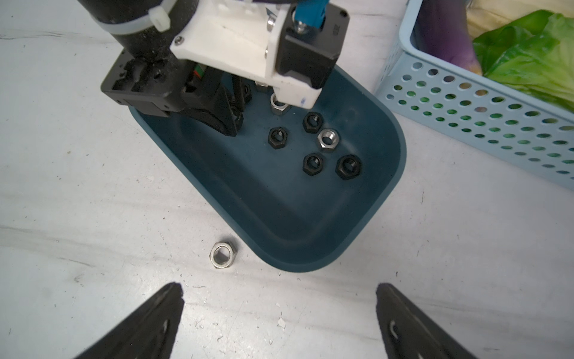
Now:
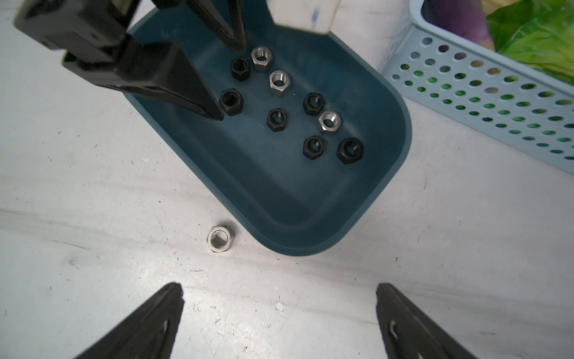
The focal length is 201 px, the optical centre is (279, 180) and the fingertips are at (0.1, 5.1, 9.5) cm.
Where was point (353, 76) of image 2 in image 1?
[349, 97]
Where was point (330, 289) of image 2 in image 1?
[331, 305]
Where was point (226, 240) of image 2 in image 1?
[229, 256]
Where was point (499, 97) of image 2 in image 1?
[488, 115]
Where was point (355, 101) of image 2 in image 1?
[353, 120]
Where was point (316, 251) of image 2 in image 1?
[317, 267]
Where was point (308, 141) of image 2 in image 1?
[308, 158]
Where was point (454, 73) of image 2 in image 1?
[445, 93]
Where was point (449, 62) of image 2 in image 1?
[439, 84]
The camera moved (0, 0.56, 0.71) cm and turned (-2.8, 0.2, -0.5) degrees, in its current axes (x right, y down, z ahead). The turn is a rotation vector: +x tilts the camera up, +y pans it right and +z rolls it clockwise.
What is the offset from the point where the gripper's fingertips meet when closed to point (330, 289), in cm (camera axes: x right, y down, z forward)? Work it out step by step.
In image 1: (331, 305)
Lens distortion: small
Corrected for the turn = (331, 305) rotated by (2.8, -0.2, 0.5) degrees = (328, 292)
Parallax in y = 292 - 289 = 3 px, too small to triangulate
Estimated depth ≈ 20.2 cm
Right of the camera ≈ 5.1 cm
Down from the camera ≈ 10.3 cm
Offset = (right, down, depth) - fingertips = (5.1, 10.3, 20.2) - (0.1, 5.1, 9.5) = (5.0, 5.2, 10.7) cm
Between the fingers? no
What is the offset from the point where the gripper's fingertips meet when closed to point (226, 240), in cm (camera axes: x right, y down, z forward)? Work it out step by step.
In image 1: (229, 256)
Lens distortion: small
Corrected for the turn = (229, 256) rotated by (2.8, -0.2, 0.5) degrees = (228, 245)
Parallax in y = 245 - 240 = 5 px, too small to triangulate
Estimated depth ≈ 20.8 cm
Right of the camera ≈ -5.4 cm
Down from the camera ≈ 5.8 cm
Offset = (right, down, depth) - fingertips = (-5.4, 5.8, 20.8) - (0.1, 5.1, 9.5) = (-5.5, 0.7, 11.3) cm
Between the fingers? no
